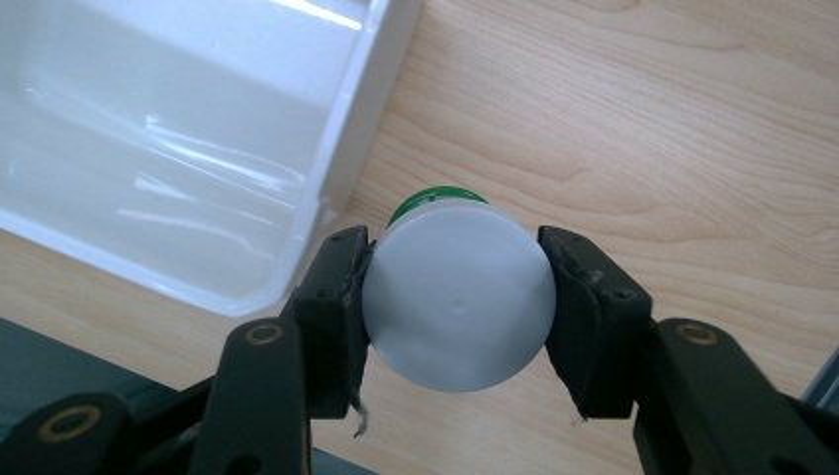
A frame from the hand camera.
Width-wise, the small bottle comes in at 41 millimeters.
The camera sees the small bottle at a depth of 90 millimeters.
